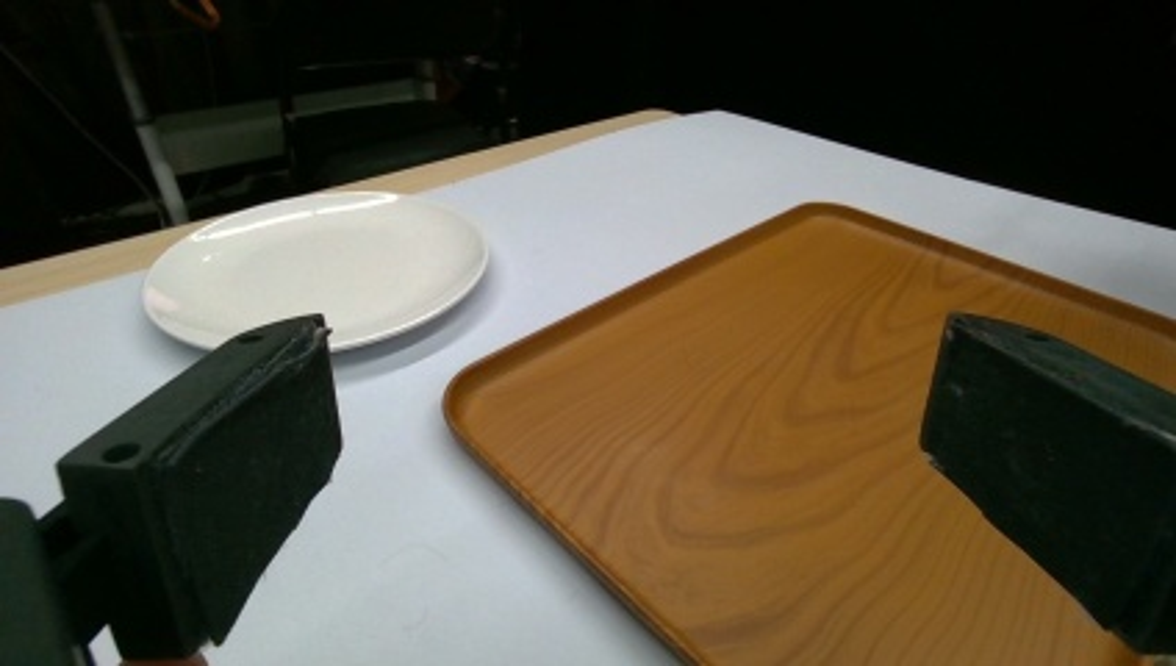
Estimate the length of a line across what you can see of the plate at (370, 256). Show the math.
Physical size ~ 19.6 cm
Edges: (151, 270), (483, 270)
Size in pixels = 483 - 151 = 332 px
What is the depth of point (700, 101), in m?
1.443
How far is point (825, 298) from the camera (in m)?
0.387
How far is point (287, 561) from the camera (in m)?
0.221
